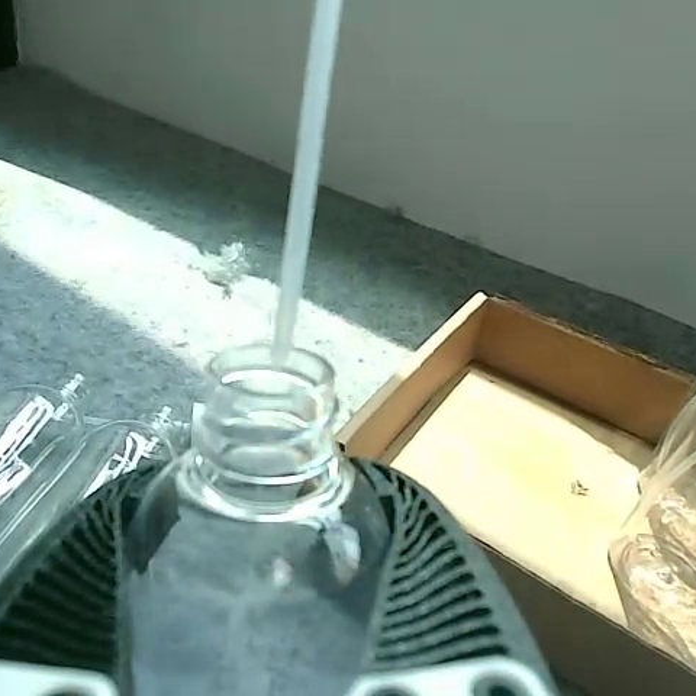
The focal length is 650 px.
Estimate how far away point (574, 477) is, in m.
0.293
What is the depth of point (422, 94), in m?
0.452
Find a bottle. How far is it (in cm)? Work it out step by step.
Position in the image: (257, 543)
Edge pixels: (132, 520), (386, 520)
Size in the image = 386 - 132 = 254 px
True size: about 4.0 cm
Depth = focal length * true size / size in the image = 650 * 4.0 / 254 = 10.2 cm
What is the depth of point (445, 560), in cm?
9.2
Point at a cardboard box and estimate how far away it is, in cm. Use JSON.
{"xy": [527, 421], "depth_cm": 32.0}
